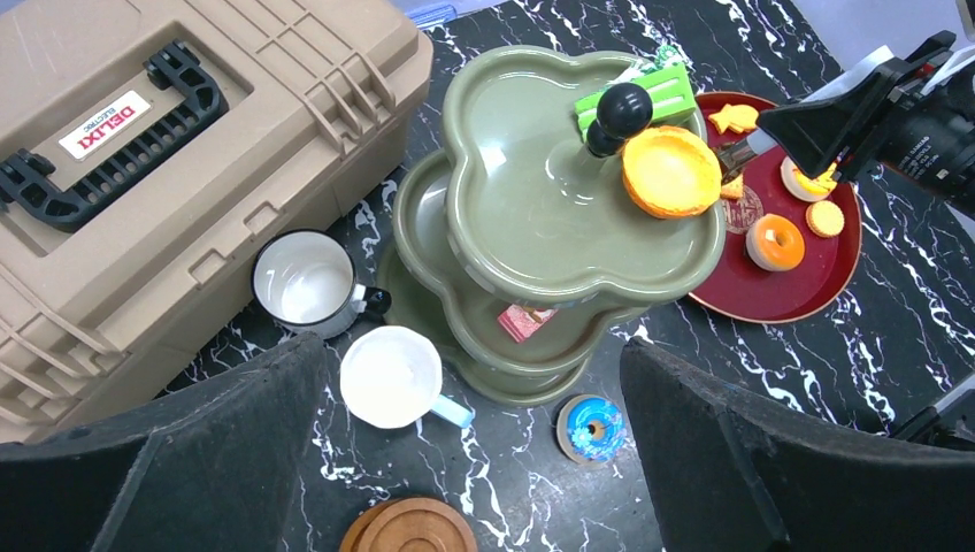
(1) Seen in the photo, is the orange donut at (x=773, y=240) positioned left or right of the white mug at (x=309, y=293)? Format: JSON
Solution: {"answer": "right"}
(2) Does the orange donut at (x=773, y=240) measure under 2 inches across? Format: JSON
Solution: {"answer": false}
